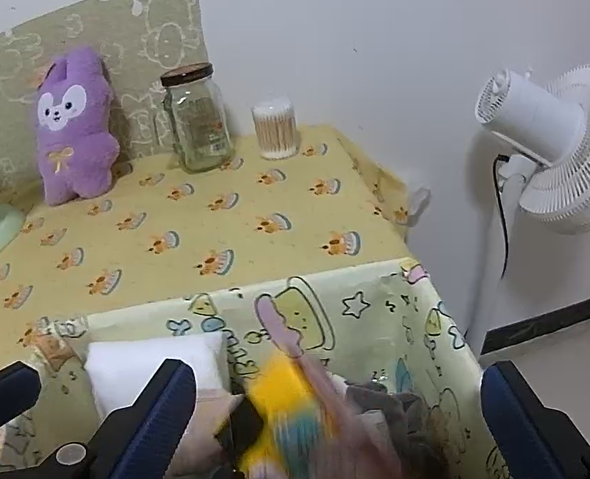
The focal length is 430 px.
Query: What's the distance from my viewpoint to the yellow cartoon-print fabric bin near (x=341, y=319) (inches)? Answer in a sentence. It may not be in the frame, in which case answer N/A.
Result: That's 8 inches.
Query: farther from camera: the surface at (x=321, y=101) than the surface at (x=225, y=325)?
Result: Yes
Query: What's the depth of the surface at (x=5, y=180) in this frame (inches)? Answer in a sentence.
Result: The surface at (x=5, y=180) sits about 25 inches away.
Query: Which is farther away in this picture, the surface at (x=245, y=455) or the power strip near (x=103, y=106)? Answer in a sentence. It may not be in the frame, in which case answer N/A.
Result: N/A
